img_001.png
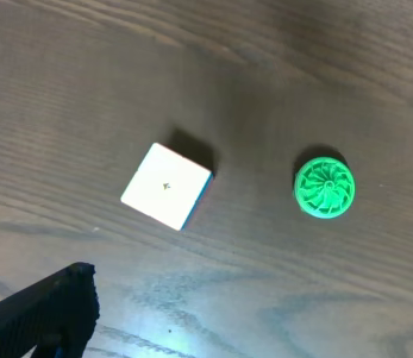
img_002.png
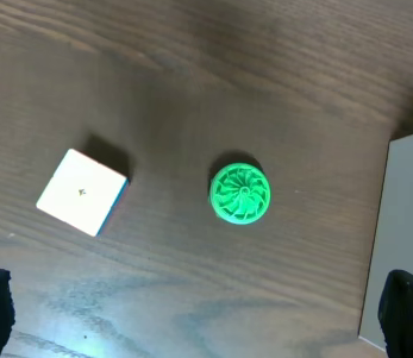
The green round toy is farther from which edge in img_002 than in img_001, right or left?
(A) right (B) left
(A) right
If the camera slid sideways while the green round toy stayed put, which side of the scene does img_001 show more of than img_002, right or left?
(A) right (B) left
(B) left
